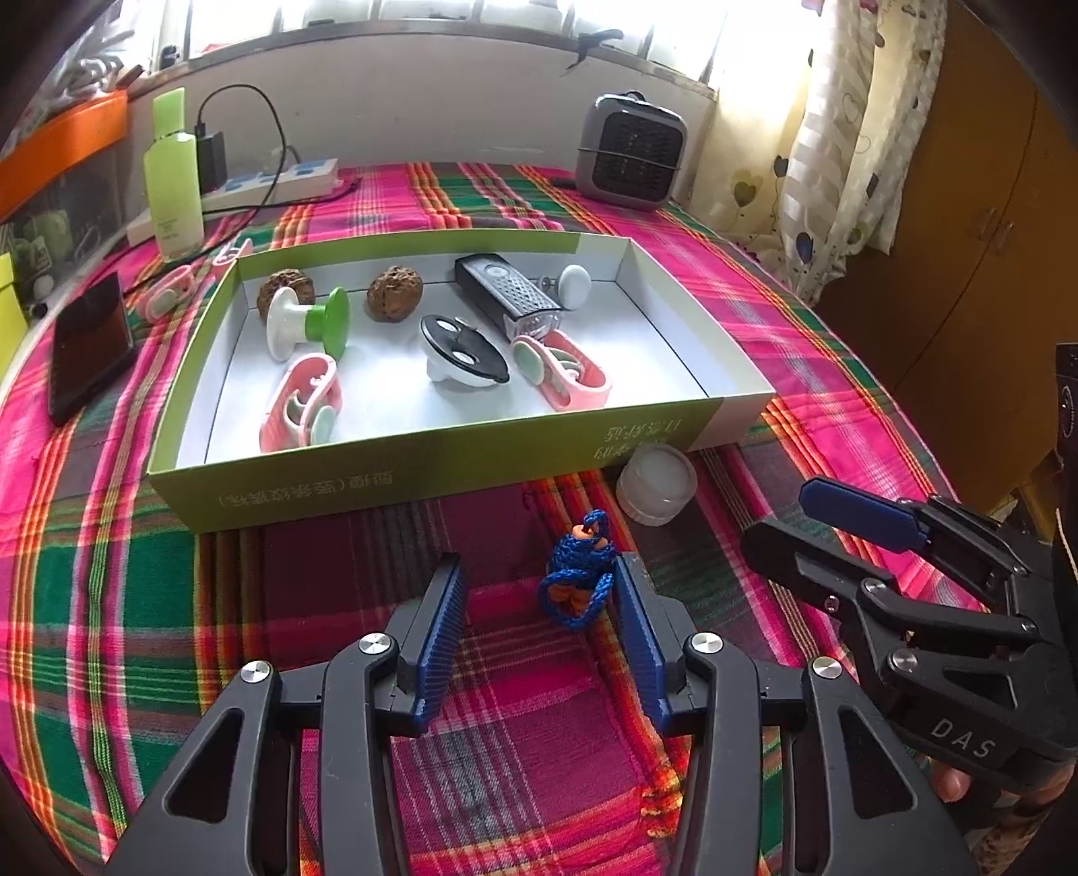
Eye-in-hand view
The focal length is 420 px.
### Please compute the straight-line distance between the small blue knitted toy at (x=578, y=580) and the green-and-white box at (x=432, y=465).
Options: 6 cm | 3 cm
6 cm

### Judging by the image, how wide do you think the translucent white cap at (x=657, y=482) is?
Options: 3 cm | 5 cm
3 cm

### Now find how far the power strip at (x=270, y=186) is from the translucent white cap at (x=657, y=482).
Options: 43 cm | 25 cm
43 cm

